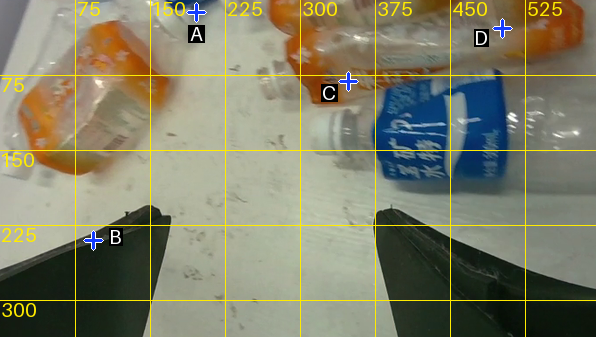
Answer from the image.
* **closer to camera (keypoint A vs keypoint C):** keypoint C
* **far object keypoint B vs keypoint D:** keypoint D
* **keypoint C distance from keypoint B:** 0.21 meters
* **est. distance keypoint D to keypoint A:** 0.31 meters
